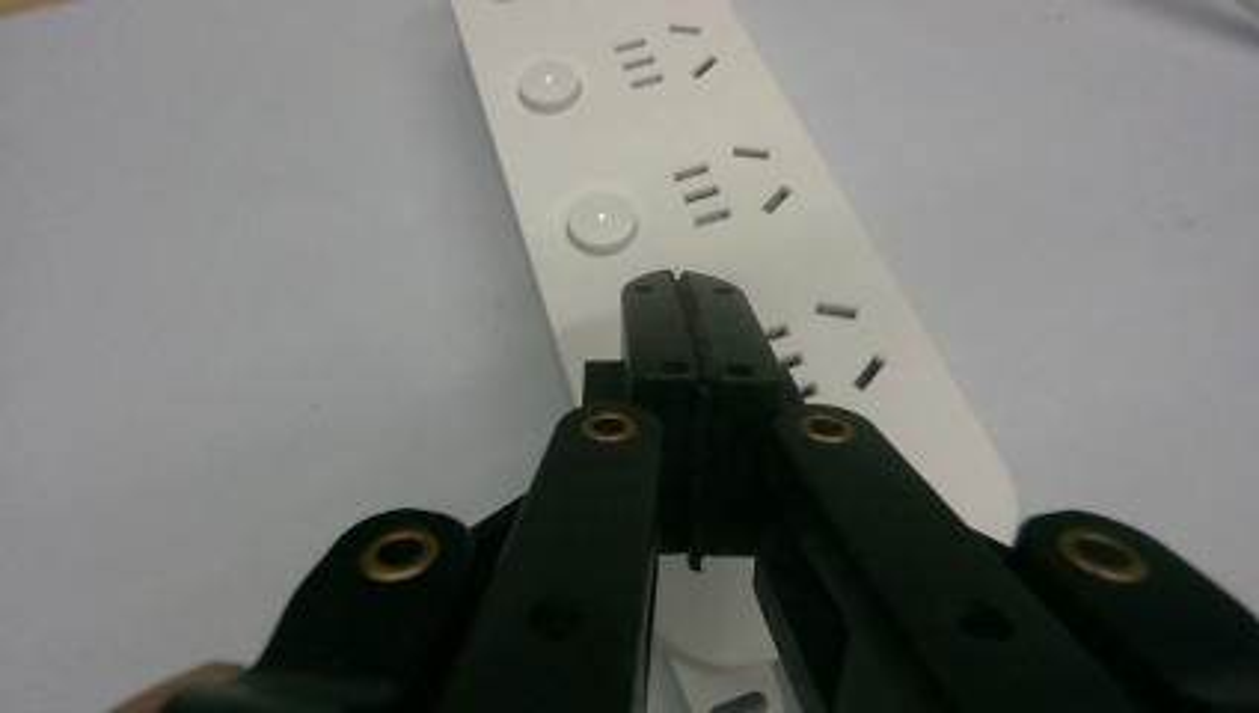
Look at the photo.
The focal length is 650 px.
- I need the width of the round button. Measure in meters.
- Roughly 0.014 m
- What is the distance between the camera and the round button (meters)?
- Roughly 0.131 m
